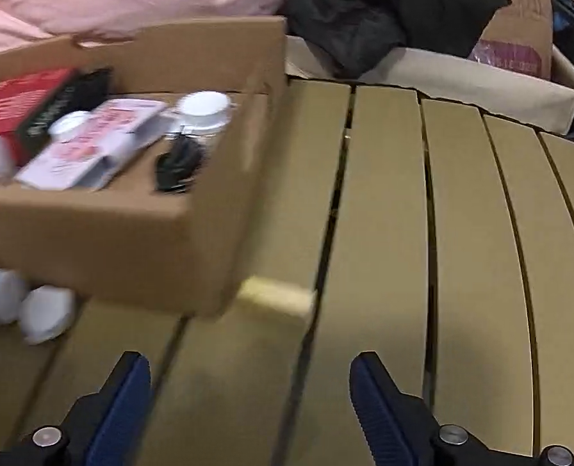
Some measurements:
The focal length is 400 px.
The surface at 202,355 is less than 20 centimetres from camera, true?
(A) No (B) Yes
(B)
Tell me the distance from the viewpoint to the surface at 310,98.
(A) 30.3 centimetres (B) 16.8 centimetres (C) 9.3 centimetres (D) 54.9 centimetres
(A)
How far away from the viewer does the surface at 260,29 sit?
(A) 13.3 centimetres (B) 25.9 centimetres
(B)
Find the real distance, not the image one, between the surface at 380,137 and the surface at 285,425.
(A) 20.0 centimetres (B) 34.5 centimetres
(A)
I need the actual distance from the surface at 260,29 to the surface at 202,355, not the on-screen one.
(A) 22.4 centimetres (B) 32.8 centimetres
(A)
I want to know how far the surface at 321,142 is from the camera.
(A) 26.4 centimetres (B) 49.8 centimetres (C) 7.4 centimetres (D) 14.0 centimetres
(A)
